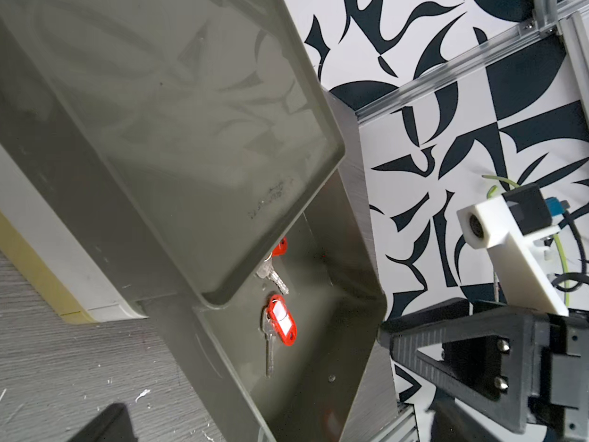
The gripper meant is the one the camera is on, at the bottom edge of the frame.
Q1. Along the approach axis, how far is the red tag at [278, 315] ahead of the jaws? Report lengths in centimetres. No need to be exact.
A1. 15

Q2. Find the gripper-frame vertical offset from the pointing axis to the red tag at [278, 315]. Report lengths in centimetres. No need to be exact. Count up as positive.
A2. -9

